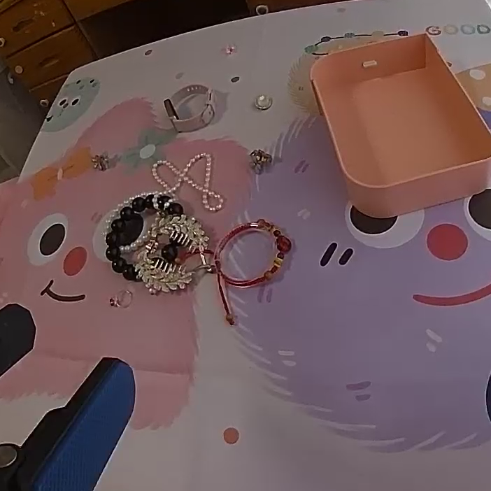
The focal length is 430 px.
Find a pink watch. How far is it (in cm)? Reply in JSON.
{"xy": [190, 108], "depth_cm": 50.5}
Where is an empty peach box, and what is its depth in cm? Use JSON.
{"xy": [403, 126], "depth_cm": 42.2}
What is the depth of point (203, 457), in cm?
31.2
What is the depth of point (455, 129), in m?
0.40
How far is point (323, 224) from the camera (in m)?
0.39
